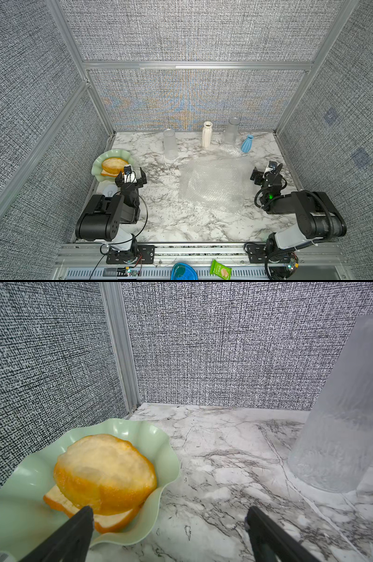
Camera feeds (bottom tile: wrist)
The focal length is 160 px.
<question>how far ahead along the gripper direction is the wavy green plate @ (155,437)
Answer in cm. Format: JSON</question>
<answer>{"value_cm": 16.6}</answer>
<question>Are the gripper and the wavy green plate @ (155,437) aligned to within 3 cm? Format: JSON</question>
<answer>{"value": false}</answer>
